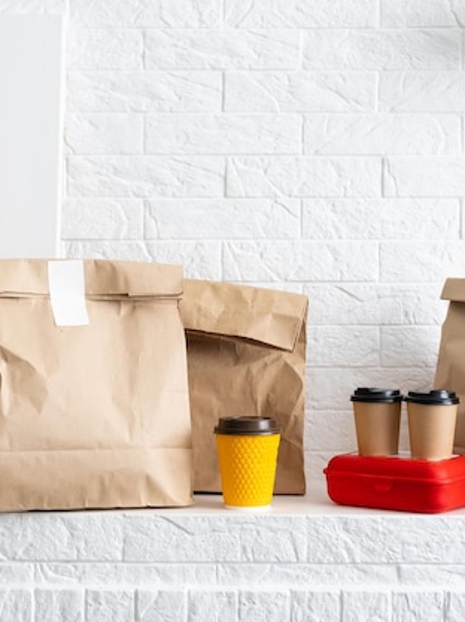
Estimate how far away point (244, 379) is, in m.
1.627
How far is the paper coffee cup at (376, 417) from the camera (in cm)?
155.0
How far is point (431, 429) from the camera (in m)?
1.492
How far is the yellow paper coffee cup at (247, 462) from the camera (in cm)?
147.9
